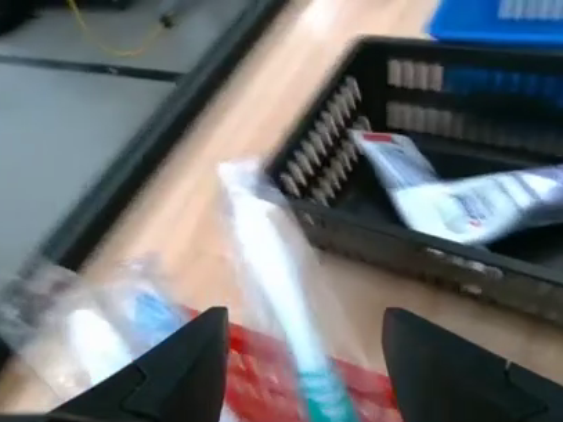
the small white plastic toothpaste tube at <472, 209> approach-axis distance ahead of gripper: 0.08 metres
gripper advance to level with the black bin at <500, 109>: 0.12 metres
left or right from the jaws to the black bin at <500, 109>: Right
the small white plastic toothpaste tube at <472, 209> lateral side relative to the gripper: Right
